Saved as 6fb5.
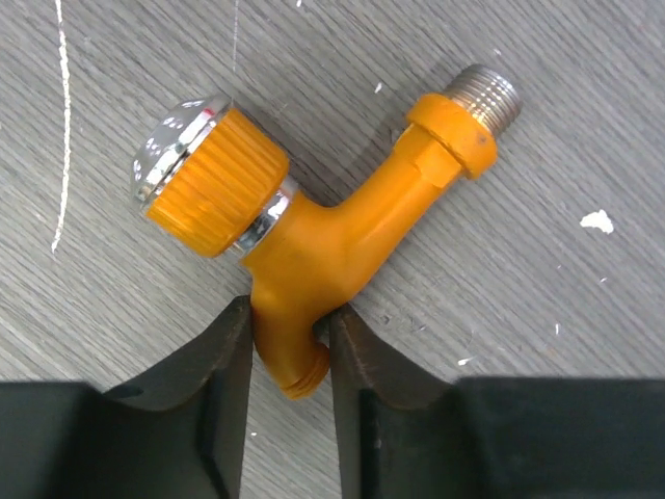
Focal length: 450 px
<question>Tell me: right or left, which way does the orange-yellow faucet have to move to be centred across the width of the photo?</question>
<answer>right</answer>
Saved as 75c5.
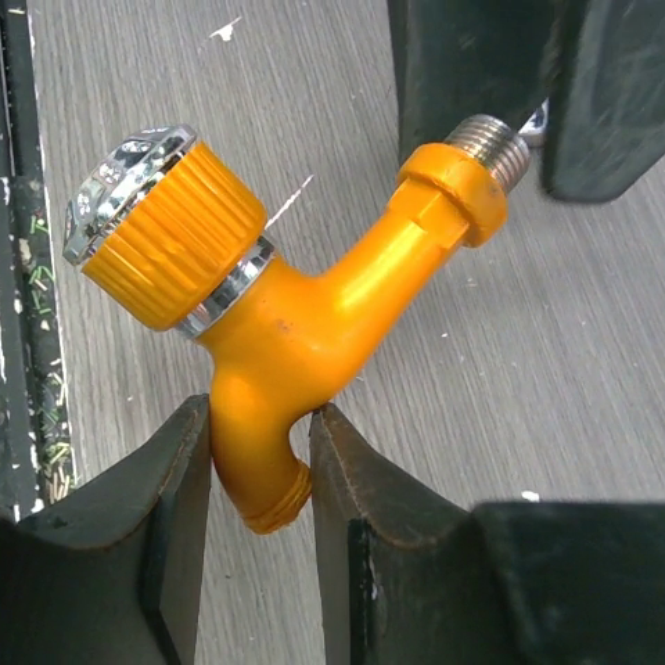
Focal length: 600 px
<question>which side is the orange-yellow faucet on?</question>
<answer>left</answer>
